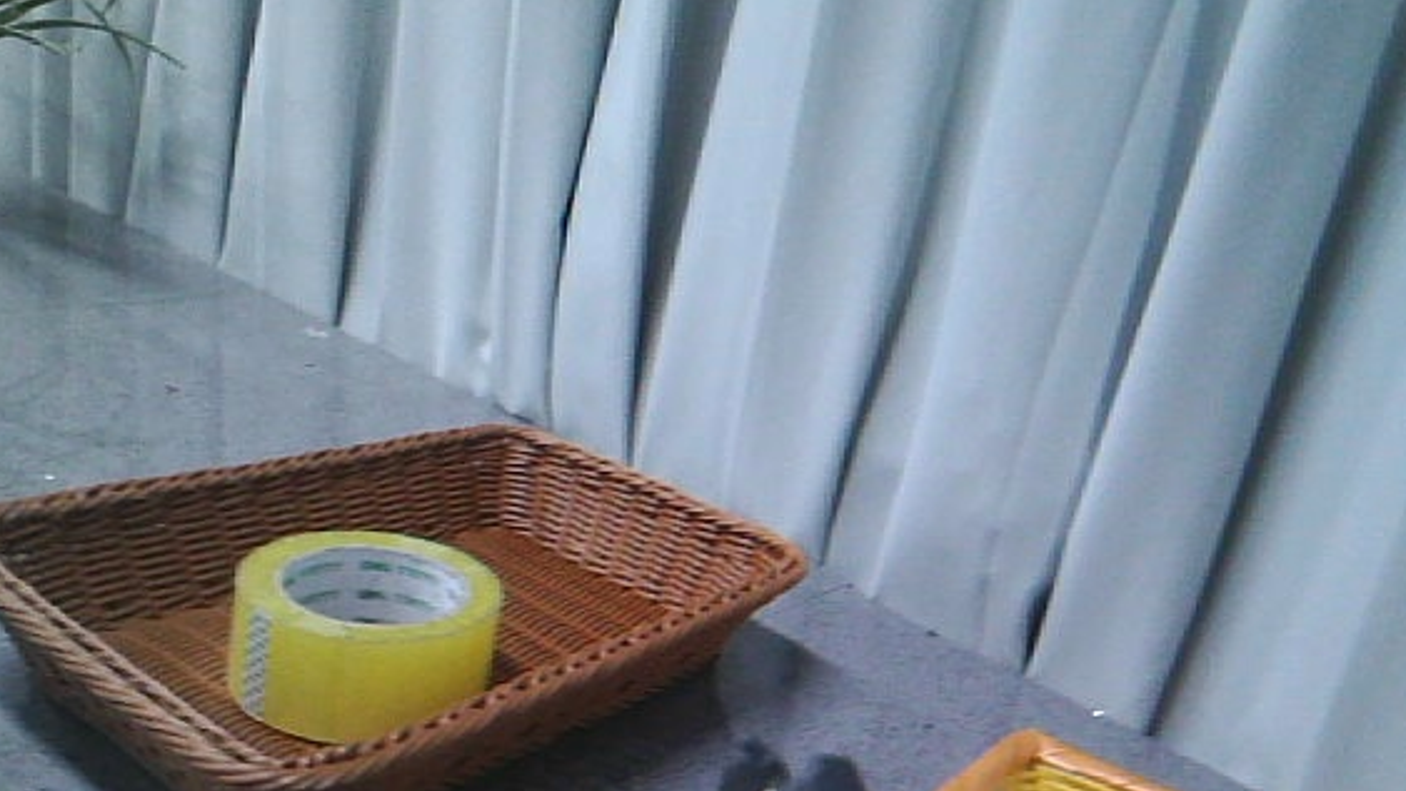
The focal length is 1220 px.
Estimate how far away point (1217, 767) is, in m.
0.69
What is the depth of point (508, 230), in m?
0.92
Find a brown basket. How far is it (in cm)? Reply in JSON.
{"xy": [630, 580], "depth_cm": 70.0}
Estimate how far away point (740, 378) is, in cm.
82.2
